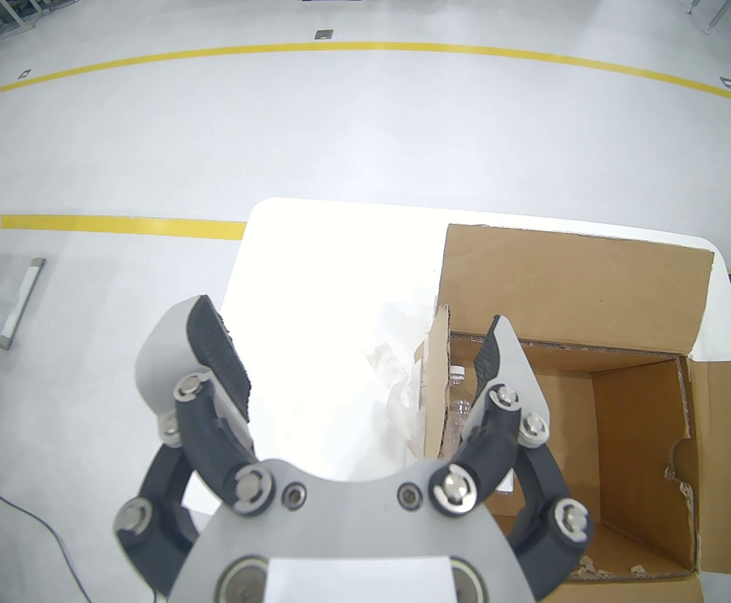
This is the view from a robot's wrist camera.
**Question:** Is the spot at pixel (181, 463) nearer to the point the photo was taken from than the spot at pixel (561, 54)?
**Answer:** Yes.

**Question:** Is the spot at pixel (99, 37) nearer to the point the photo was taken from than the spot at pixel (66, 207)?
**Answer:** No.

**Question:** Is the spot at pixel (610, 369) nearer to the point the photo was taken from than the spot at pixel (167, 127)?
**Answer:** Yes.

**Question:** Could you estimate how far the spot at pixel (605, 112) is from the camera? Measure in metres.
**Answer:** Around 1.39 m.

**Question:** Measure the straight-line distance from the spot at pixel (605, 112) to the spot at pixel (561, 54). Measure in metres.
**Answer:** Around 0.53 m.

